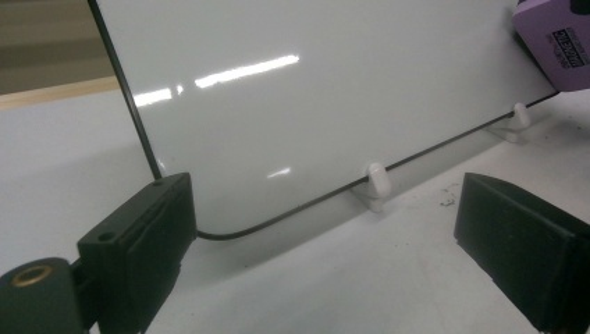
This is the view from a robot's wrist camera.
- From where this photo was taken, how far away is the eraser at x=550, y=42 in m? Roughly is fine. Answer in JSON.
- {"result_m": 0.26}
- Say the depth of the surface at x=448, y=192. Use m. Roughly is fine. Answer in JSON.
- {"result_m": 0.23}
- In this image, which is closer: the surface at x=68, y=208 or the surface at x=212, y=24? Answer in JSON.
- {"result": "surface at x=212, y=24"}
